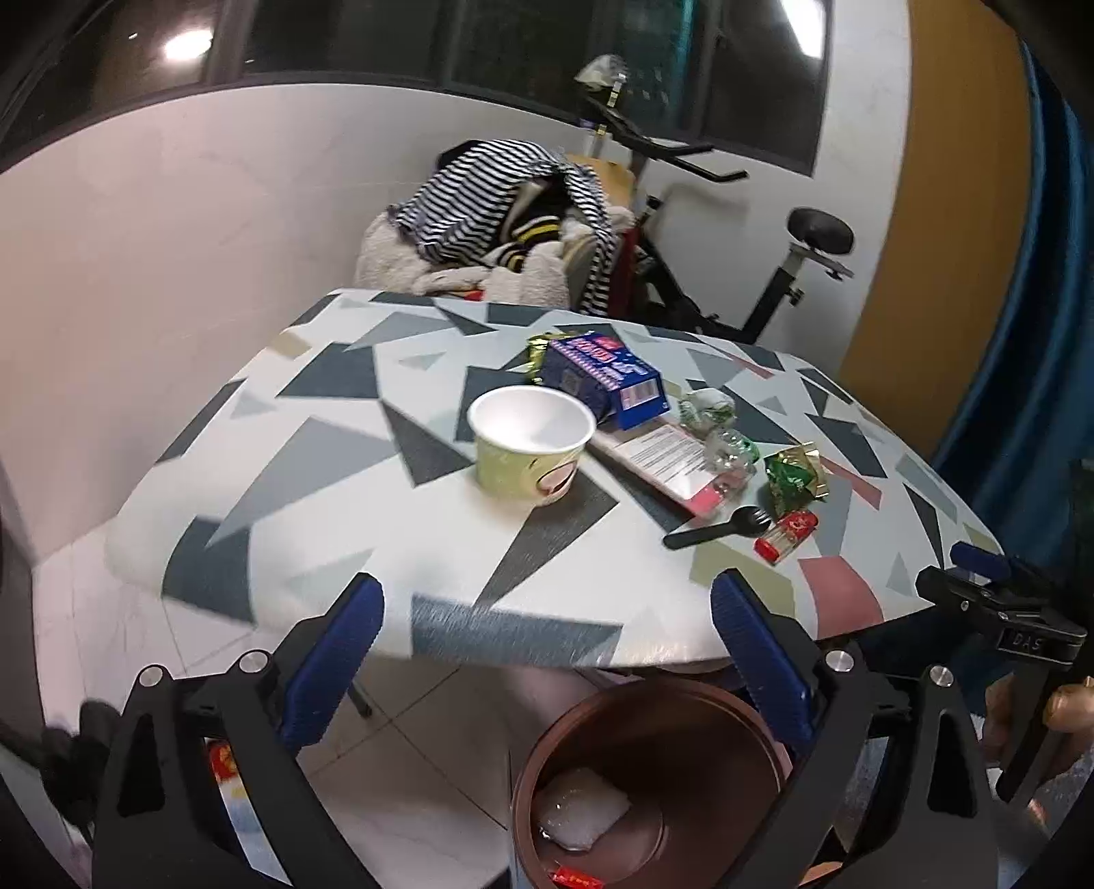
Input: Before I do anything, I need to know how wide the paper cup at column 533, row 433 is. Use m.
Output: 0.070
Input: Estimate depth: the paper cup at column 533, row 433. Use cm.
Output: 31.5
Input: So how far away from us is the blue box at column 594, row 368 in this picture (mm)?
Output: 358
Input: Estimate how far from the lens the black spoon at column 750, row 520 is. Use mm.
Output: 307
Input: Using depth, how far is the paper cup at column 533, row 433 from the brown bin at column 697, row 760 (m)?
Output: 0.412
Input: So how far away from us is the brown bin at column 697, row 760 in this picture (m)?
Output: 0.364
